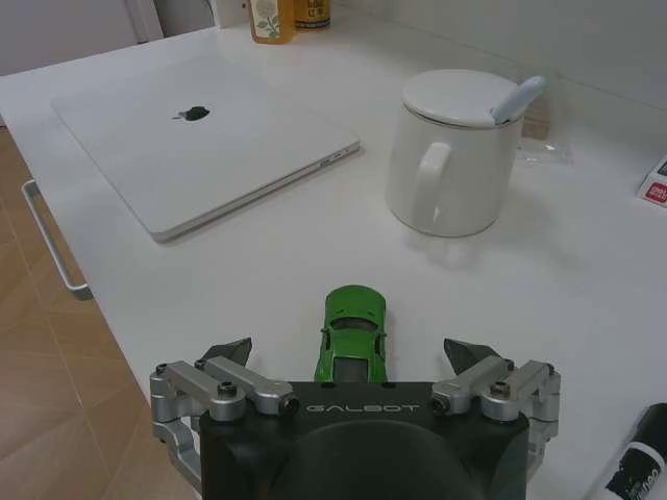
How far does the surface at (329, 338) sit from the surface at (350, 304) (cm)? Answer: 2.6
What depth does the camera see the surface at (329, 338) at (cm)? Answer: 23.0
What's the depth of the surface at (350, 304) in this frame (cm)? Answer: 24.6
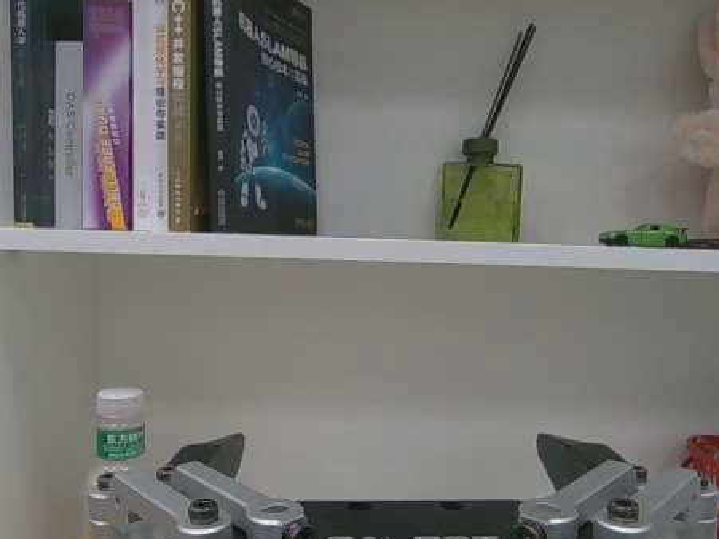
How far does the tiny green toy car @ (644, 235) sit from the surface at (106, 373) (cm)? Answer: 62.2
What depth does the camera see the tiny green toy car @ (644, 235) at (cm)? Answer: 62.4
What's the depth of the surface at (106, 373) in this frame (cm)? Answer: 74.7
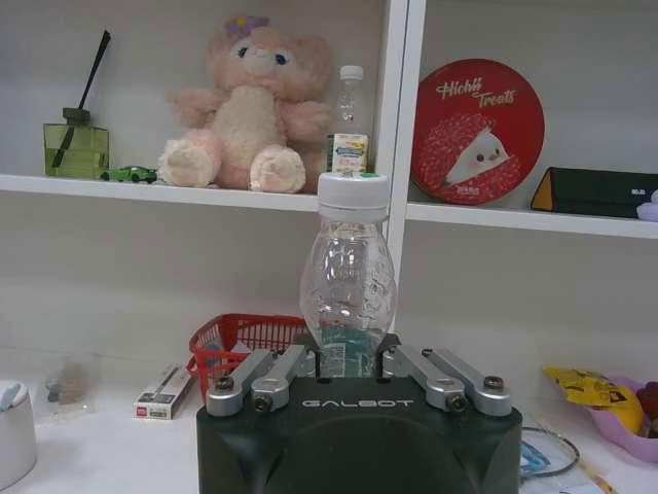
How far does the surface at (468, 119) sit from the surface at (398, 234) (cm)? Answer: 25.9
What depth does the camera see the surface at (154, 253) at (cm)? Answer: 74.9
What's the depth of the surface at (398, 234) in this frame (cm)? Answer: 47.1
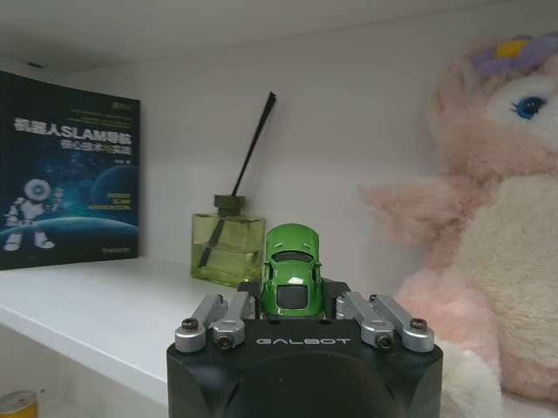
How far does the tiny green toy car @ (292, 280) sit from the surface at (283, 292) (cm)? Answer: 0.9
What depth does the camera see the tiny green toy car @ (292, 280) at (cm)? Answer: 21.2
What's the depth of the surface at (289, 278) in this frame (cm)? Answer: 21.3
